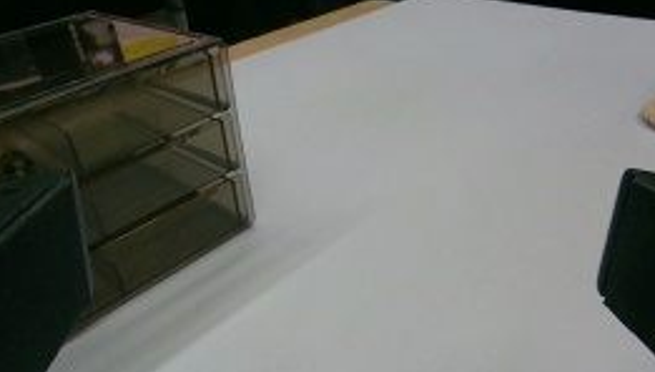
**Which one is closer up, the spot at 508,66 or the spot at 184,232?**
The nearer one is the spot at 184,232.

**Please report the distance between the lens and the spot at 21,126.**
Estimated at 0.198 m.

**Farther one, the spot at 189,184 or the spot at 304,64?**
The spot at 304,64 is more distant.

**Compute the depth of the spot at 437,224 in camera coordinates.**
0.293 m.

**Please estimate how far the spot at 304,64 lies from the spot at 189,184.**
Estimated: 0.296 m.

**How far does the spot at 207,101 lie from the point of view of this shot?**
0.256 m or so.

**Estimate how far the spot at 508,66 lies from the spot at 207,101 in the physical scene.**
It comes to 0.319 m.

